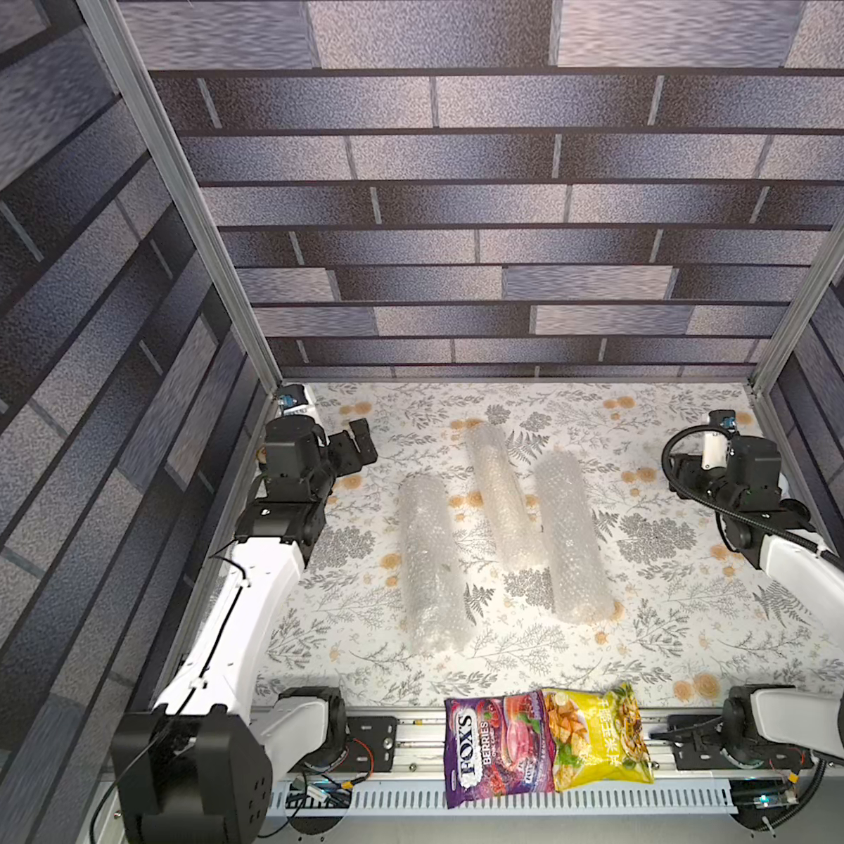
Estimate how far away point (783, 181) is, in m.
0.91
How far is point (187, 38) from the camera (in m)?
0.74
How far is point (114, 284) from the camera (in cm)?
74.6
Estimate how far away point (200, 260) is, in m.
0.98
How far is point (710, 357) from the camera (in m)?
1.24
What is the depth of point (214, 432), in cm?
102.0
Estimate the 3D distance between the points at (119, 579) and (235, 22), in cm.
82.6
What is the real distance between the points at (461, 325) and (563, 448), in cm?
36.1
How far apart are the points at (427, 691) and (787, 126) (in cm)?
109.2
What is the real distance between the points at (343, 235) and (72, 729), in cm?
87.4
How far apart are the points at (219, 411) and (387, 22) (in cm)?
75.5
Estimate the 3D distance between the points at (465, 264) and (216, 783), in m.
0.91
